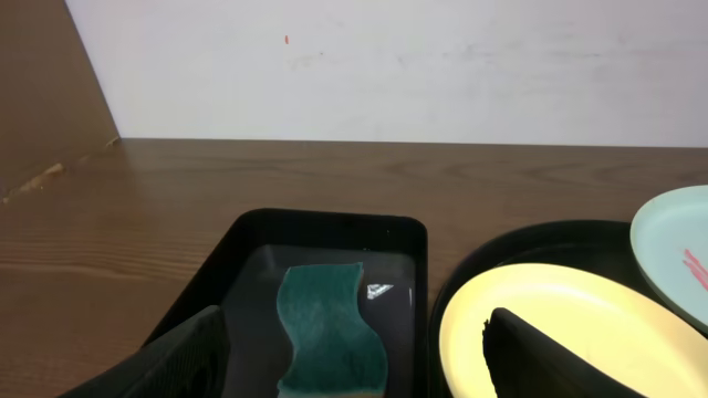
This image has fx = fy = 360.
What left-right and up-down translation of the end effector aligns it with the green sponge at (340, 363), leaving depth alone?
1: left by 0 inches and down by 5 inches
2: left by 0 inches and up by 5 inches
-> 1
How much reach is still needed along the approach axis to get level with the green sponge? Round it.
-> 4 inches
